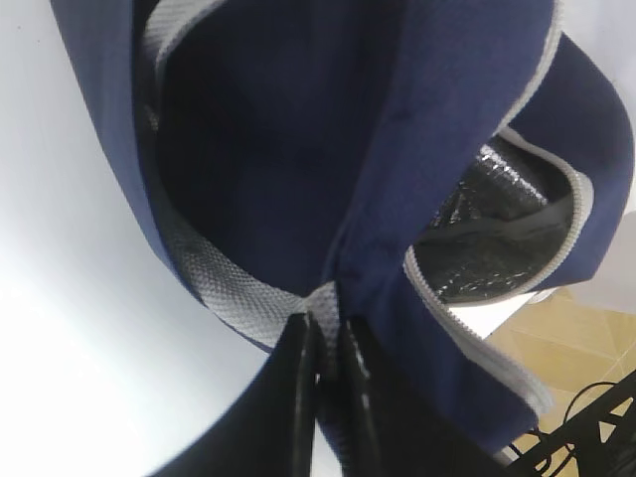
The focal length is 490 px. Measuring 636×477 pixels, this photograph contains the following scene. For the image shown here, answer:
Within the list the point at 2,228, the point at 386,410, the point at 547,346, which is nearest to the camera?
the point at 386,410

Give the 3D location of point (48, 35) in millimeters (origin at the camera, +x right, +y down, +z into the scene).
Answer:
(-130, -90, 237)

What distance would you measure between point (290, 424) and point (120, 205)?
208 millimetres

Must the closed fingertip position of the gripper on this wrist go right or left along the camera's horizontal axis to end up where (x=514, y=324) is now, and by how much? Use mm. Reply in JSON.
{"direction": "right", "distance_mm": 618}

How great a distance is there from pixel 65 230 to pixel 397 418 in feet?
0.712

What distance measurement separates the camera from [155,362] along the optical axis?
0.263m

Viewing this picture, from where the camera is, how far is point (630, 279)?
1.252 metres

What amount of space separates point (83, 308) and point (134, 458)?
84 millimetres

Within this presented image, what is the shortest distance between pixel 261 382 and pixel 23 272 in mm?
198

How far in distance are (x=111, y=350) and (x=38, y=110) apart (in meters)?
0.123

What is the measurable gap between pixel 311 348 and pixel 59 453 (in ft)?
0.684

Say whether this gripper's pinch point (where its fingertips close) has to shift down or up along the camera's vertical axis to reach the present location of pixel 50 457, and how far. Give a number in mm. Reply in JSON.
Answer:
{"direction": "down", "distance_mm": 83}

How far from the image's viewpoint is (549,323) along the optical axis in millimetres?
1629

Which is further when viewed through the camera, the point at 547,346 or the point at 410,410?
the point at 547,346

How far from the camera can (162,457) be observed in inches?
10.45

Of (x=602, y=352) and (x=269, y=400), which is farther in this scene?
(x=602, y=352)

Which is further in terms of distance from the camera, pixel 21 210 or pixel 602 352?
pixel 602 352

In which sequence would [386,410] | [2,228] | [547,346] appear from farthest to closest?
[547,346] > [2,228] > [386,410]

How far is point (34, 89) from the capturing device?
0.770 feet

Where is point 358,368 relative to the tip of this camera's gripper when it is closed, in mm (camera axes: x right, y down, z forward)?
(5, -4, -29)

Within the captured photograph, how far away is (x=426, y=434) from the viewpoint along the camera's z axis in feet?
0.231

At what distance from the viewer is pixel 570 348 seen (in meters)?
1.688

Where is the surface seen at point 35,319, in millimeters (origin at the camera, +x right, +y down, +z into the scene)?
(-135, 47, 236)

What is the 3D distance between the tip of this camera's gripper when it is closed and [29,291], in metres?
0.181

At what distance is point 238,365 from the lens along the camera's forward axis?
285mm

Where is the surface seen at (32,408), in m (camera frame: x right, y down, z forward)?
(-0.137, 0.090, 0.236)

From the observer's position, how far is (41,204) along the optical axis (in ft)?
0.777
